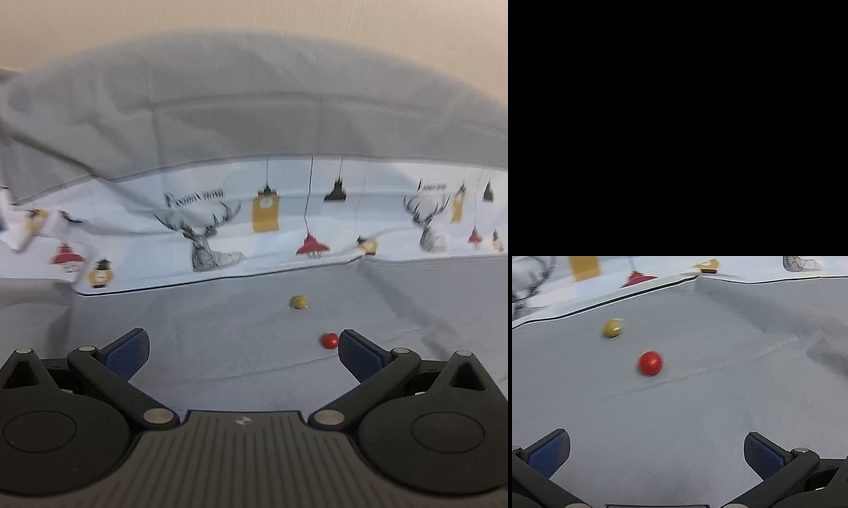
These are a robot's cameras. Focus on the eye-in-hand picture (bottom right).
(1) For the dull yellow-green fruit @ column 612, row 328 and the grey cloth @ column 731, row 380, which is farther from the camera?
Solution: The dull yellow-green fruit
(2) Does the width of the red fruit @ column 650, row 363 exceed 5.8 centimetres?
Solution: Nope
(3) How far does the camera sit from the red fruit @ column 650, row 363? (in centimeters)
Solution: 33.3 centimetres
